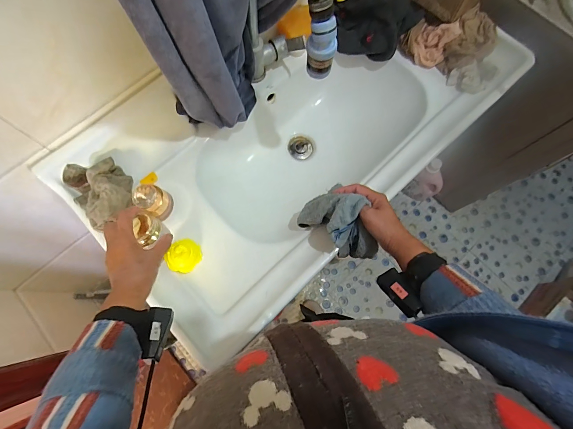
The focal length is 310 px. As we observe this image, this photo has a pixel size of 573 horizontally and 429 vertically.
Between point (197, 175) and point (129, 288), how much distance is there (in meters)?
0.28

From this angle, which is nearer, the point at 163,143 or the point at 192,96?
the point at 192,96

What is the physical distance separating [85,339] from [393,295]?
404 mm

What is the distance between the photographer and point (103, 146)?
1.920ft

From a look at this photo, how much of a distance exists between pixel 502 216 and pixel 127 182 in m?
1.51

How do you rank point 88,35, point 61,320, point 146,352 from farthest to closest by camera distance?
point 61,320
point 88,35
point 146,352

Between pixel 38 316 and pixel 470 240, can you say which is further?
pixel 470 240

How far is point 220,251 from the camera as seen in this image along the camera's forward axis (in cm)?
60.4

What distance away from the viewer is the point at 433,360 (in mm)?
207

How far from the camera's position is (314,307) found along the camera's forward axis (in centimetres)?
129.0

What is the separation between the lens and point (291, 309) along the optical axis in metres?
1.28

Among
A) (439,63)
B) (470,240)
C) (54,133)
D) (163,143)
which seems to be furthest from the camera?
(470,240)

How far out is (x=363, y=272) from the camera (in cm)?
132.1

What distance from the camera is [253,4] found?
52.0cm

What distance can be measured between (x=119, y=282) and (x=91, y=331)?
83mm

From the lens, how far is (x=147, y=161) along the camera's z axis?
0.62m

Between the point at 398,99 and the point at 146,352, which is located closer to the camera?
the point at 146,352

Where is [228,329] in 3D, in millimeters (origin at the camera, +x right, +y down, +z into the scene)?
(-101, 200, 534)

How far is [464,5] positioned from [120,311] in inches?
32.36

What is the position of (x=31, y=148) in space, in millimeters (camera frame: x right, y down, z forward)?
(-429, -111, 517)

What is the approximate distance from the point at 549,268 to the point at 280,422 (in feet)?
5.33

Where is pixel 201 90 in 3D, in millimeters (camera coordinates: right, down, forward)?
(-135, -196, 487)

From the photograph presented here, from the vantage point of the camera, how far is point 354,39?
0.70m
